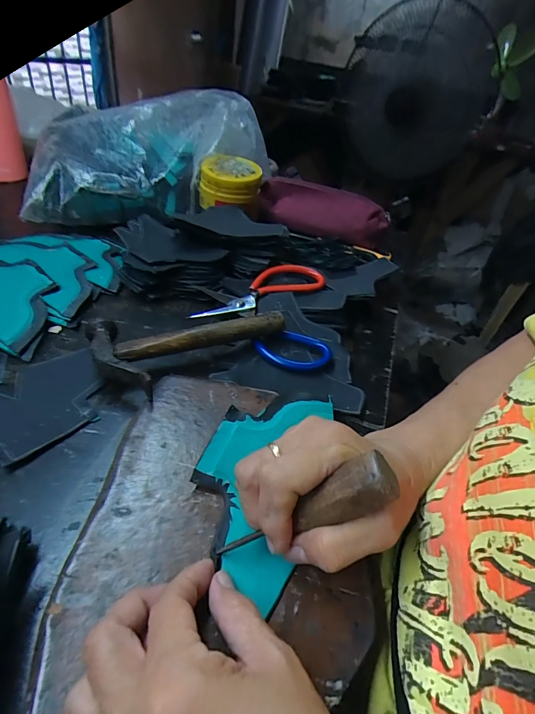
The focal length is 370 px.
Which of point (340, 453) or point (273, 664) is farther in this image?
point (340, 453)

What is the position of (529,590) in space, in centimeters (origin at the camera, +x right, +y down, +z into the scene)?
(9.7, 8.7, 13.8)

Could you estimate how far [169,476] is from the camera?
0.26 meters

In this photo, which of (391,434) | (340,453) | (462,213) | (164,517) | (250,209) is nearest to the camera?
(340,453)

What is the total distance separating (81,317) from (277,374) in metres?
0.22

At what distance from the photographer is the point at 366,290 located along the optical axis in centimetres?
46.3

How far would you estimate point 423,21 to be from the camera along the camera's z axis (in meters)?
1.00

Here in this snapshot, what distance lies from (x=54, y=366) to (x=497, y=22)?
7.019ft

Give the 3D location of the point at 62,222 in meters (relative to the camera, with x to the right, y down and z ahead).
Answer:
(-0.306, -0.200, 0.555)

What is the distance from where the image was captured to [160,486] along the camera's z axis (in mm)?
254

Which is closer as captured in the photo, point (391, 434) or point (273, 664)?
point (273, 664)

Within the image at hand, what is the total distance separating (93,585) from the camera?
0.20 metres

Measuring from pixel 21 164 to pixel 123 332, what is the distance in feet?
1.69

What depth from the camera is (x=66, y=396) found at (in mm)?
322

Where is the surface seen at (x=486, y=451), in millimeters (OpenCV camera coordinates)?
(113, 49, 192)

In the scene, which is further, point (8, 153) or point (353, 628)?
point (8, 153)

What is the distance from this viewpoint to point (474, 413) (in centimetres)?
27.4

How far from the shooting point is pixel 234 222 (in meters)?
0.50

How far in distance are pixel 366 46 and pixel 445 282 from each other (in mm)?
1114

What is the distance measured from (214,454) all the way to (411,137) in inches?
56.98

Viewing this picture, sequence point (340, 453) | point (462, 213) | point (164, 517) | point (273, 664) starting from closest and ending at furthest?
1. point (273, 664)
2. point (340, 453)
3. point (164, 517)
4. point (462, 213)

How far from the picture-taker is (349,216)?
0.60m

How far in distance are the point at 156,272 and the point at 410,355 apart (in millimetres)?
1427
